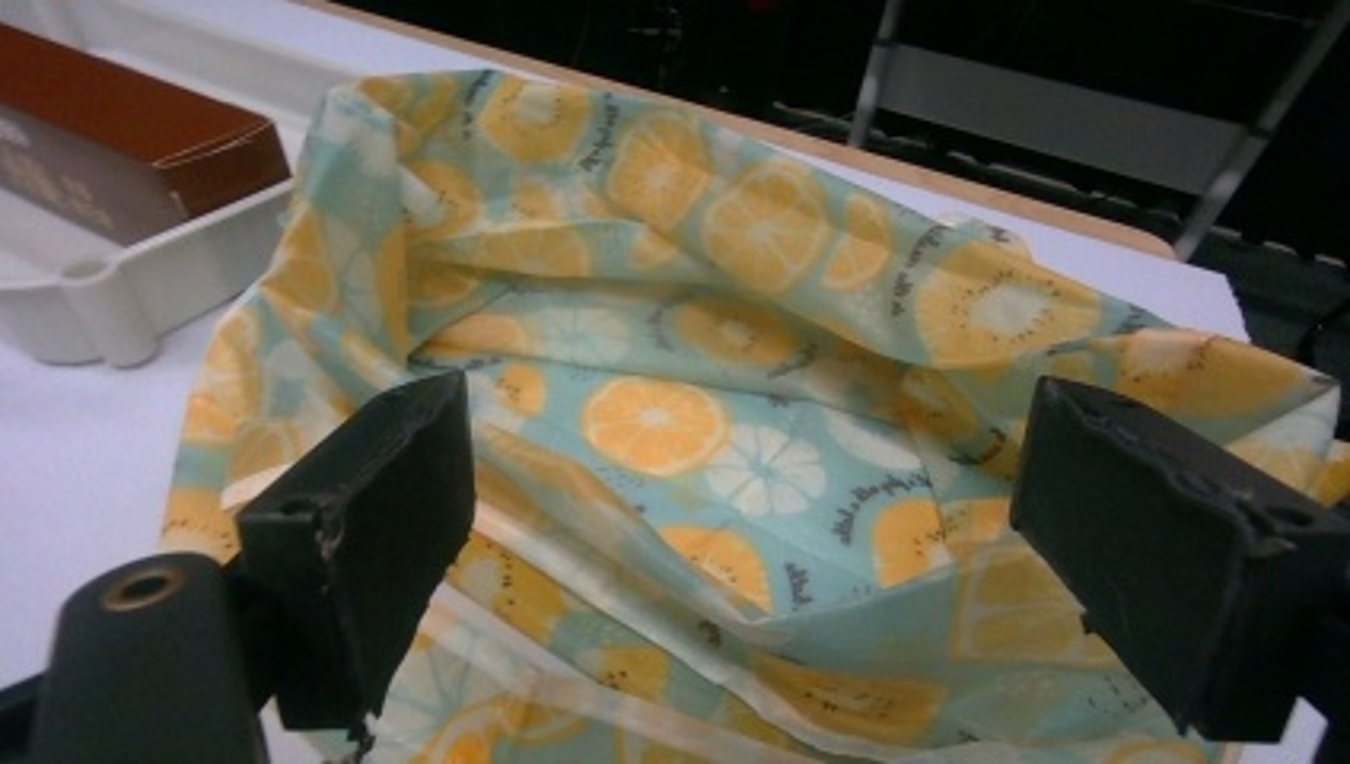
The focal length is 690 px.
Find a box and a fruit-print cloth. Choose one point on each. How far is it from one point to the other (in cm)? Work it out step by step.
Box: pixel (128, 151), depth ≈ 24.1 cm
Fruit-print cloth: pixel (753, 351), depth ≈ 27.0 cm
Difference in the image plane ≈ 23.3 cm
Depth difference = 27.0 - 24.1 = 2.9 cm
Straight-line distance = √(difference in the image plane² + depth difference²) = √(23.3² + 2.9²) = 23.5 cm
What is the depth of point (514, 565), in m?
0.175
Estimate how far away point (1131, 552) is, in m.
0.073
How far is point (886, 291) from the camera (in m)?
0.218
